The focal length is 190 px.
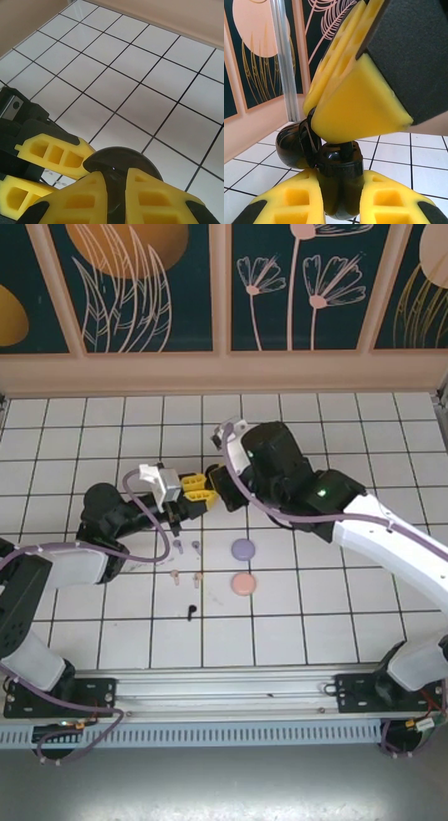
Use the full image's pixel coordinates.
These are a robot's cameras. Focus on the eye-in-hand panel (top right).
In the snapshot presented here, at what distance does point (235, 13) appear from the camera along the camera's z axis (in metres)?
0.57

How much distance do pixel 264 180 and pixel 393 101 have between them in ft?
1.52

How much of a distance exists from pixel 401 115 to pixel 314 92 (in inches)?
1.69

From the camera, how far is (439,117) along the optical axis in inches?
25.81

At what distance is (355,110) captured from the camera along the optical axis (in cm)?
6.9

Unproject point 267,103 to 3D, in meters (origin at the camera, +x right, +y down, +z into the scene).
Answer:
(-0.267, -0.036, 0.732)

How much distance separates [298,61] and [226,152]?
440 mm

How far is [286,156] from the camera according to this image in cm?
7.7

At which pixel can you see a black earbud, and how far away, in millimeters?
(347, 151), 80 millimeters

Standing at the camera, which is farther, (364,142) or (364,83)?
(364,142)

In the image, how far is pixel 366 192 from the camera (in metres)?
0.07

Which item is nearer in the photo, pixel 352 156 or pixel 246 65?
pixel 352 156

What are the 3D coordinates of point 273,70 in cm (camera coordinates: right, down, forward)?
(-25.3, -16.8, 74.8)

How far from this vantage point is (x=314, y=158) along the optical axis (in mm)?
78

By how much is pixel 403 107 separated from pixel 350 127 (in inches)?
0.86

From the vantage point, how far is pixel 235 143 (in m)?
0.59

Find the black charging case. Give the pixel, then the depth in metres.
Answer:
(337, 198), 0.074 metres

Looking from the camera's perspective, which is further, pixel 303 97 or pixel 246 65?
pixel 303 97

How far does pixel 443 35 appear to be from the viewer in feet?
0.20
